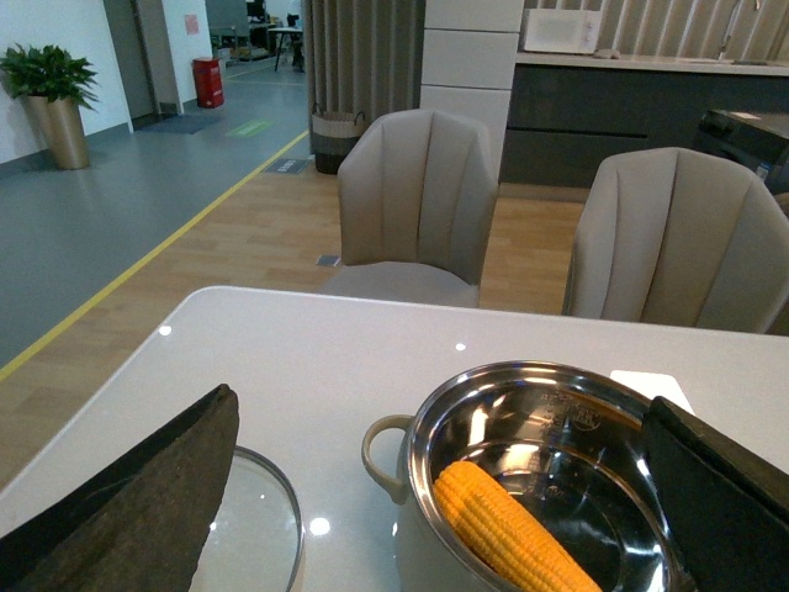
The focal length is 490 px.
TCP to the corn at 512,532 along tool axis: 13.7 cm
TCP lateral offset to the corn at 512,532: 7.3 cm right
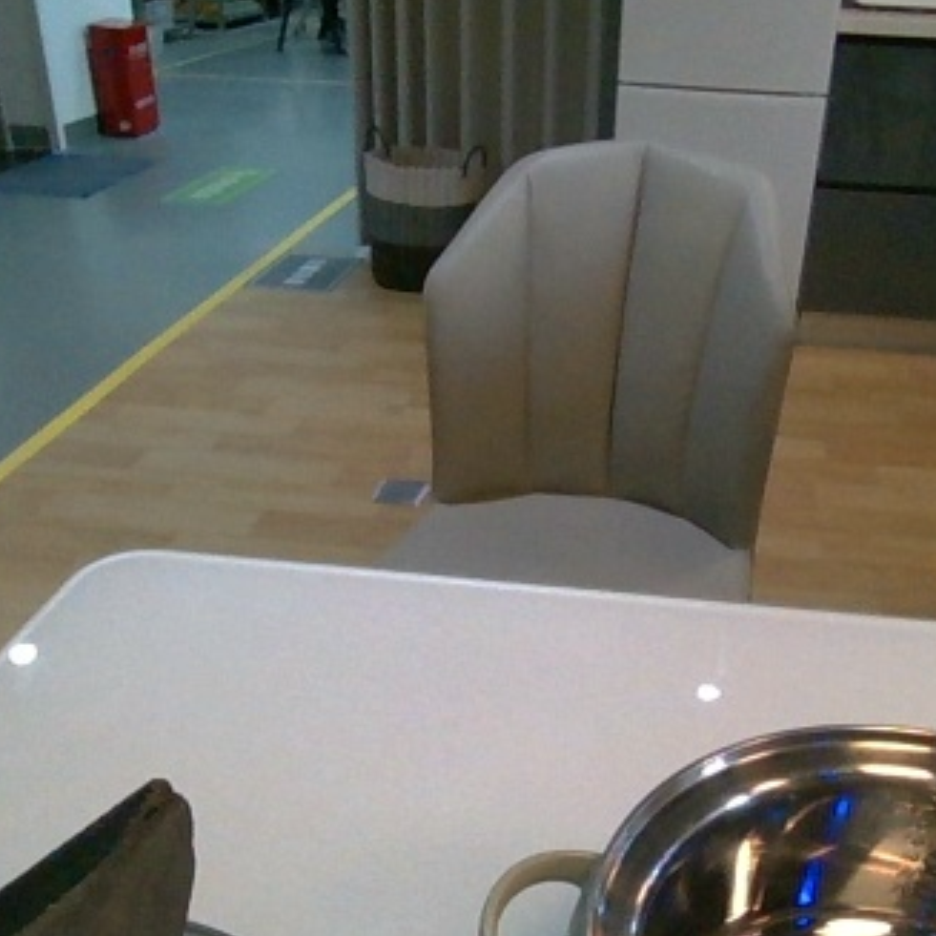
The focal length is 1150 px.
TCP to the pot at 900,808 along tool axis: 26.8 cm
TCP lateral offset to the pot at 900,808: 12.7 cm right
